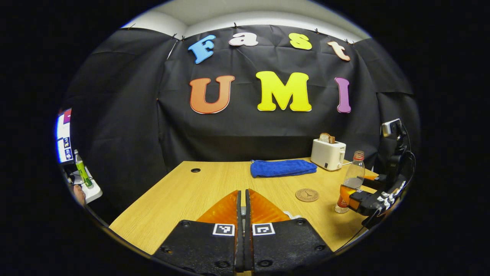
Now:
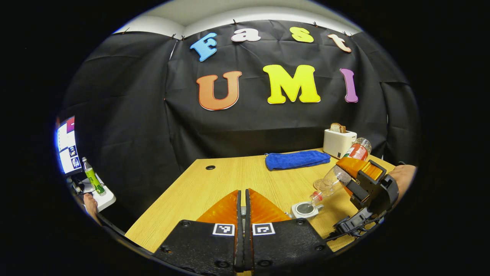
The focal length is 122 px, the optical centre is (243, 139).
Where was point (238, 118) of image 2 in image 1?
[226, 123]
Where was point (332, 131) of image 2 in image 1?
[321, 141]
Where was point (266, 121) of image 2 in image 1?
[254, 128]
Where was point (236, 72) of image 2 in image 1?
[229, 76]
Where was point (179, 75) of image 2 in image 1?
[174, 76]
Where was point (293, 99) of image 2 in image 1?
[283, 107]
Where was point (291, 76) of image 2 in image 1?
[284, 83]
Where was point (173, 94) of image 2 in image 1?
[166, 94]
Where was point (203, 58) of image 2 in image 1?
[199, 60]
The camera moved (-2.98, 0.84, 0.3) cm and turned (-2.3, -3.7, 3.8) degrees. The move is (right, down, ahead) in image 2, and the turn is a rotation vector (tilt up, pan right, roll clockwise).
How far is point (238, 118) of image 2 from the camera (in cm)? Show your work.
Match in image 1: (226, 123)
Lens distortion: small
Without the rotation = (226, 123) rotated by (2.3, 3.7, -3.8) degrees = (233, 119)
Shift in x = 233 - 238 = -5 px, too small to triangulate
Estimated depth: about 71.9 cm
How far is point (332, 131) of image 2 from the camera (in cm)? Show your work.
Match in image 1: (321, 141)
Lens distortion: too large to triangulate
Estimated depth: about 59.4 cm
